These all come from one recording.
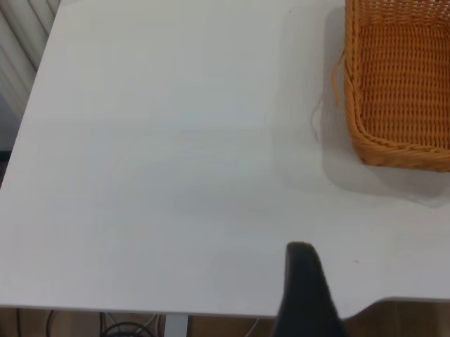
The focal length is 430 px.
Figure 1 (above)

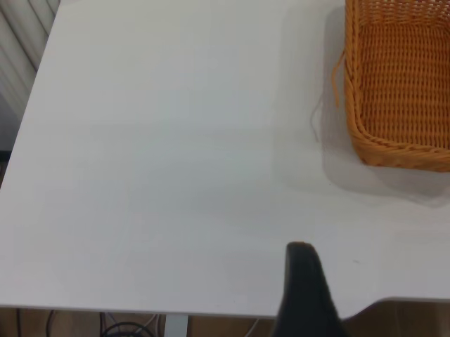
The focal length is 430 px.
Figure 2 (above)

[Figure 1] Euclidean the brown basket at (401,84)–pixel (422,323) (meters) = 0.625
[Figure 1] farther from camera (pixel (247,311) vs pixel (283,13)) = pixel (283,13)
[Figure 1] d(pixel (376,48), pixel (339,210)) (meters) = 0.248
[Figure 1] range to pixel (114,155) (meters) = 0.542
